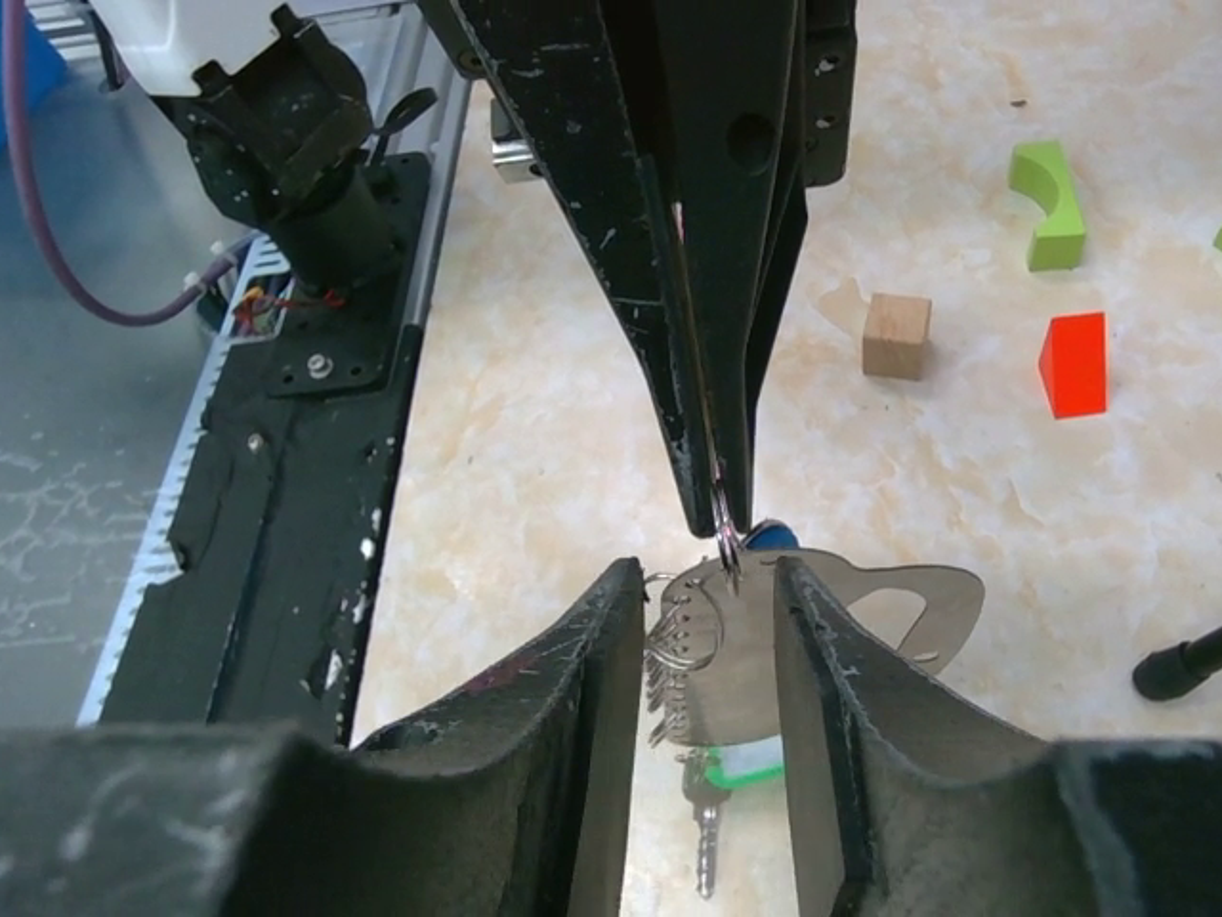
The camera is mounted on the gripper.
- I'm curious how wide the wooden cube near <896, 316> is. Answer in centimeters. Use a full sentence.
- The true width of the wooden cube near <896, 316> is 3.0 centimeters.
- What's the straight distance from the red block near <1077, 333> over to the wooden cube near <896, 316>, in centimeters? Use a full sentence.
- Between the red block near <1077, 333> and the wooden cube near <896, 316>, the distance is 8.5 centimeters.
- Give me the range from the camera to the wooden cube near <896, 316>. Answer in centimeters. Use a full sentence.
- The wooden cube near <896, 316> sits 40.6 centimeters from the camera.
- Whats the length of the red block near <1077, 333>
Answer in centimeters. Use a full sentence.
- The estimated length of the red block near <1077, 333> is 4.8 centimeters.
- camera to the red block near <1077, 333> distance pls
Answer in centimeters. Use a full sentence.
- Relative to the camera, the red block near <1077, 333> sits at a depth of 38.8 centimeters.
